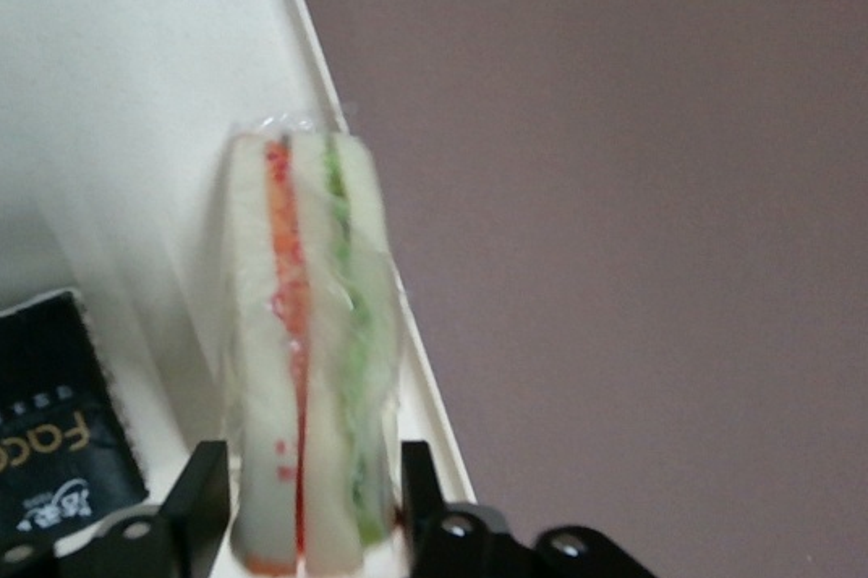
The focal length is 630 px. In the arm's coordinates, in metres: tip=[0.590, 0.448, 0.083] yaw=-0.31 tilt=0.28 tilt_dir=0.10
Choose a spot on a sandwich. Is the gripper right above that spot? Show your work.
Sandwich: pixel (311, 350)
Where the gripper would land: (317, 467)
Offset right in the picture ≈ 0.001 m
Offset up in the picture ≈ 0.027 m
Picture right, in the arm's axes = (cos(yaw), sin(yaw)) = (cos(-0.31), sin(-0.31)) = (0.952, -0.305)
Picture up, in the arm's axes = (-sin(yaw), cos(yaw)) = (0.305, 0.952)
Move = offset right × picture right + offset up × picture up = 0.001 × (0.952, -0.305) + 0.027 × (0.305, 0.952) = (0.009, 0.025) m
New position = tip + move = (0.590, 0.448) + (0.009, 0.025) = (0.599, 0.473) m
Distance to move = √(0.009² + 0.025²) = 0.027 m
Lined up (within 0.02 m)? 0.027 ≥ 0.02, so no
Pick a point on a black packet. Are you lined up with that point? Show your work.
Black packet: pixel (18, 441)
Where the gripper would land: (317, 467)
Offset right in the picture ≈ -0.083 m
Offset up in the picture ≈ -0.004 m
Picture right, in the arm's axes = (cos(yaw), sin(yaw)) = (cos(-0.31), sin(-0.31)) = (0.952, -0.305)
Picture up, in the arm's axes = (-sin(yaw), cos(yaw)) = (0.305, 0.952)
Move = offset right × picture right + offset up × picture up = -0.083 × (0.952, -0.305) + (-0.004) × (0.305, 0.952) = (-0.080, 0.022) m
New position = tip + move = (0.590, 0.448) + (-0.080, 0.022) = (0.510, 0.470) m
Distance to move = √((-0.080)² + 0.022²) = 0.083 m
Lined up (within 0.02 m)? 0.083 ≥ 0.02, so no
